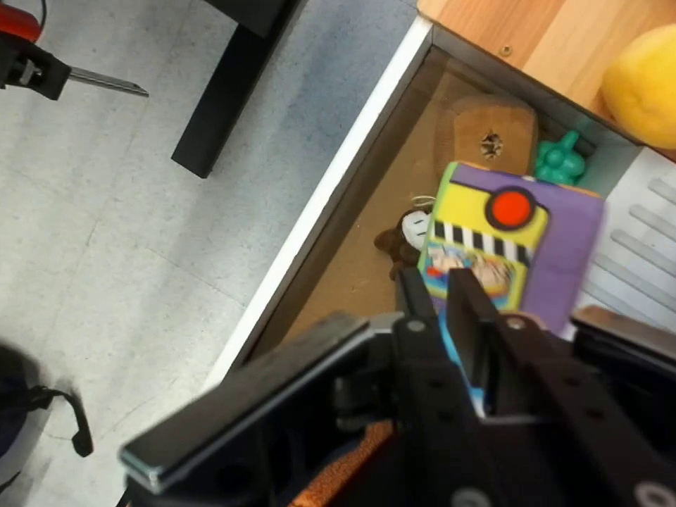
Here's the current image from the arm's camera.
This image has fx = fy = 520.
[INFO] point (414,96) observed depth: 39.4cm
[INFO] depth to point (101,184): 103.4cm
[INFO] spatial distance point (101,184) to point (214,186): 23.5cm
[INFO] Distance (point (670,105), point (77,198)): 105.2cm
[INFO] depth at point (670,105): 25.0cm
